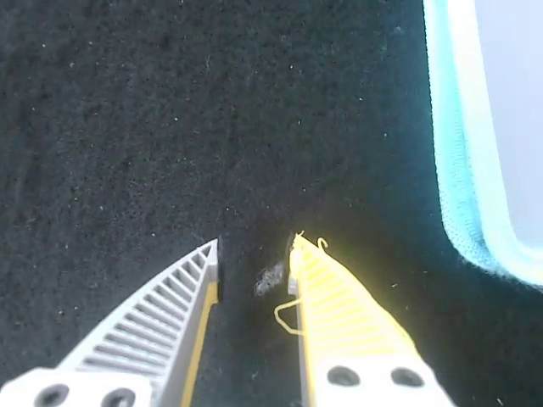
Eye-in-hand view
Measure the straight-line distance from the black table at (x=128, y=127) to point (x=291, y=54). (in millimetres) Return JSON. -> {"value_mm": 76}
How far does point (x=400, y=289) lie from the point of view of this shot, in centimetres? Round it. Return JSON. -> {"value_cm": 15}
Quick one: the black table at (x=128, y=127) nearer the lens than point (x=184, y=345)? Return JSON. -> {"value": false}
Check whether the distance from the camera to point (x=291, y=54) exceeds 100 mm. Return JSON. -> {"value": true}
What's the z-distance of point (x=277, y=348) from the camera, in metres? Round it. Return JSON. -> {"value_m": 0.15}
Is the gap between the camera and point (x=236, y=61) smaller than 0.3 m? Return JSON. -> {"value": true}
